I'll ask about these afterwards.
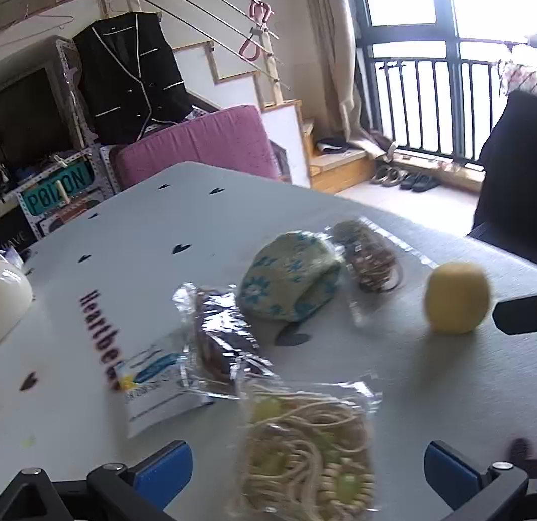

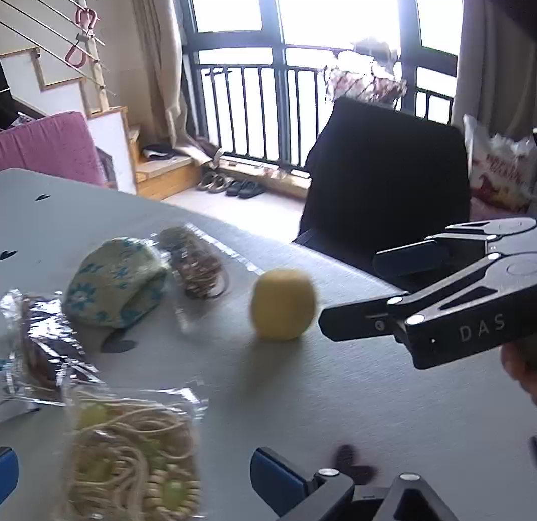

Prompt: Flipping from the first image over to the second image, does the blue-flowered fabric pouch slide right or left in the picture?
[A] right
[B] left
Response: B

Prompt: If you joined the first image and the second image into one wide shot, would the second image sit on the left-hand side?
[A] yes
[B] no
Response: B

